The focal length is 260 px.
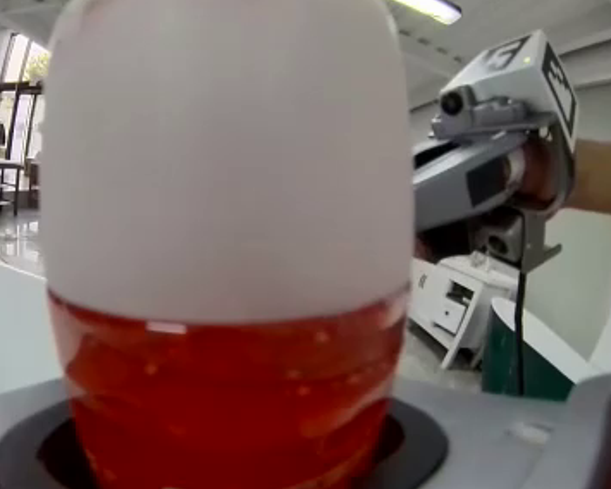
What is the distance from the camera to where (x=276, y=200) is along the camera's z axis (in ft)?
0.130

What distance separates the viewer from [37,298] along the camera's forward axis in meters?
0.477

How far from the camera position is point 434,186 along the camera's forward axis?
5.42 inches

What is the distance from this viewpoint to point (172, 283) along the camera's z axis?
3.6 cm

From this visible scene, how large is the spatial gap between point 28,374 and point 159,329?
973mm

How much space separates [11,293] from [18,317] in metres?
0.080

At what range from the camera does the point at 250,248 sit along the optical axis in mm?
39

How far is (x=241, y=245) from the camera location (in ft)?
0.126

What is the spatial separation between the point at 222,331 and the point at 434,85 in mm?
4148

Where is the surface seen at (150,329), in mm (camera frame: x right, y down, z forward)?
(-25, 15, 37)

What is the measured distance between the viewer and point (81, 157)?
3.2cm

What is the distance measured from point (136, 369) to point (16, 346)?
3.142 feet

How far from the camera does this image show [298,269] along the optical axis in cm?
4.3

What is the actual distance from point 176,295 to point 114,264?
0.012 m

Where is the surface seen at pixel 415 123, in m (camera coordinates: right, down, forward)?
(1.698, -1.743, 3.749)

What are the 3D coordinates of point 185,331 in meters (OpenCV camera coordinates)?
(-0.019, 0.015, 0.038)

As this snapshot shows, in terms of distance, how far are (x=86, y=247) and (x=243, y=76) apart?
0.039 metres

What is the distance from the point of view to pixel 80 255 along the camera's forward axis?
35 mm
